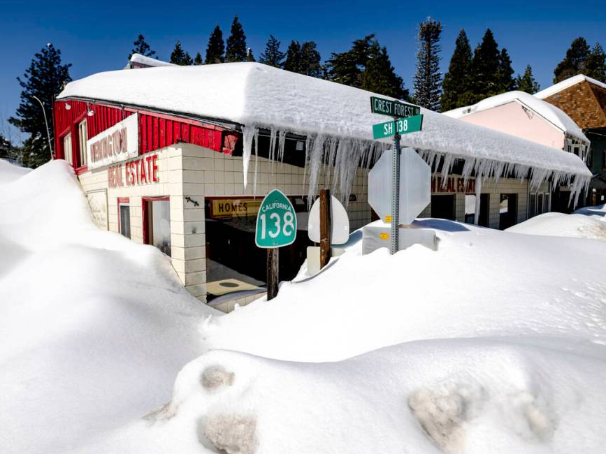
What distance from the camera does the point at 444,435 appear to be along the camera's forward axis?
1.69 metres

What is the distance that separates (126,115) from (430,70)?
41.6 metres

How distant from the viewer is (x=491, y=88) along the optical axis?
3440 cm

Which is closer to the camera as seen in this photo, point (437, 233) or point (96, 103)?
point (437, 233)

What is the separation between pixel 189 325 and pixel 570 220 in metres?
10.6

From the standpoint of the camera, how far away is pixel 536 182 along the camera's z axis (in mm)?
14272

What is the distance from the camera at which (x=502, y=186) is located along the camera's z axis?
1347 centimetres

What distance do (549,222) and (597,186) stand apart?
40.1 ft

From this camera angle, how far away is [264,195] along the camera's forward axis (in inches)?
267

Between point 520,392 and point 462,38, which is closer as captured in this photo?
point 520,392

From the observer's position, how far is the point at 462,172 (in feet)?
31.1

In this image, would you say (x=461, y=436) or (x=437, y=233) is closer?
(x=461, y=436)

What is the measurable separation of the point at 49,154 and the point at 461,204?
3553 cm

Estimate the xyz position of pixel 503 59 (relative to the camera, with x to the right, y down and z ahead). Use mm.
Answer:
(22412, -18829, 39842)

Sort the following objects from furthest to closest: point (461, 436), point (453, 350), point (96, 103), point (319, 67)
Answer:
point (319, 67)
point (96, 103)
point (453, 350)
point (461, 436)

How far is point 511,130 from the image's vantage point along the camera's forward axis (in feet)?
61.3

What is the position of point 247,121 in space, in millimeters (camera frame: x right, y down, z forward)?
(-783, -1495, 4854)

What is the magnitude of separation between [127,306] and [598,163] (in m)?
26.9

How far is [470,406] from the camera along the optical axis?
1.76 m

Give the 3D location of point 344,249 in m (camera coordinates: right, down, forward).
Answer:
(0.69, 0.37, 5.90)

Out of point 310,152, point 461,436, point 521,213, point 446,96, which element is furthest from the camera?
point 446,96

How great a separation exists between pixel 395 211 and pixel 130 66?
14.4 m

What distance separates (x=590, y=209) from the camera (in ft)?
50.6
